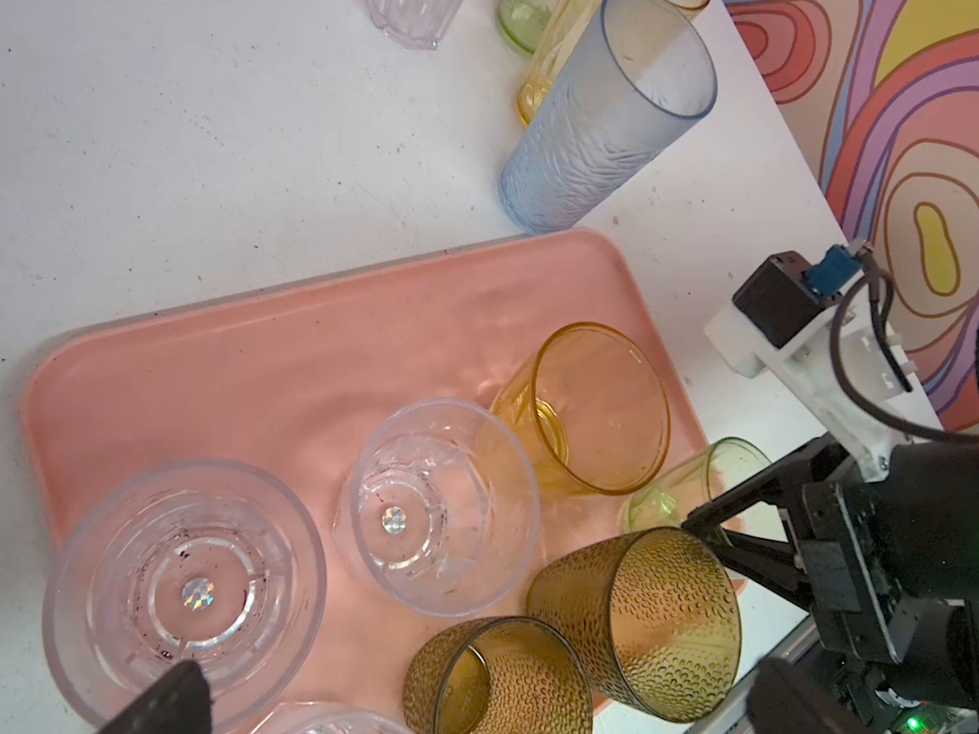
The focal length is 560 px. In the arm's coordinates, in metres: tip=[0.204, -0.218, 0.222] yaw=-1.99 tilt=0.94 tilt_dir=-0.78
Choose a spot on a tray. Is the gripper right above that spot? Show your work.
Tray: at (267, 381)
Going straight down, the gripper lands at: (288, 648)
Offset right in the picture: about -0.026 m
Offset up in the picture: about 0.123 m
Picture right, in the arm's axes = (cos(yaw), sin(yaw)) = (cos(-1.99), sin(-1.99)) = (-0.407, -0.913)
Picture up, in the arm's axes = (-sin(yaw), cos(yaw)) = (0.913, -0.407)
Move = offset right * picture right + offset up * picture up = -0.026 * (-0.407, -0.913) + 0.123 * (0.913, -0.407) = (0.123, -0.026) m
Target = tip + move = (0.204, -0.218) + (0.123, -0.026) = (0.327, -0.244) m
Distance to move = sqrt(0.123^2 + (-0.026)^2) = 0.126 m
Lined up (within 0.02 m)? 0.126 >= 0.02, so no
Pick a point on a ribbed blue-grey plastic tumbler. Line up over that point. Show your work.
Ribbed blue-grey plastic tumbler: at (626, 85)
Going straight down, the gripper lands at: (288, 648)
Offset right in the picture: about 0.118 m
Offset up in the picture: about 0.254 m
Picture right, in the arm's axes = (cos(yaw), sin(yaw)) = (cos(-1.99), sin(-1.99)) = (-0.407, -0.913)
Picture up, in the arm's axes = (-sin(yaw), cos(yaw)) = (0.913, -0.407)
Move = offset right * picture right + offset up * picture up = 0.118 * (-0.407, -0.913) + 0.254 * (0.913, -0.407) = (0.184, -0.211) m
Target = tip + move = (0.204, -0.218) + (0.184, -0.211) = (0.388, -0.429) m
Distance to move = sqrt(0.184^2 + (-0.211)^2) = 0.280 m
Lined up to begin with (within 0.02 m)? 0.280 >= 0.02, so no
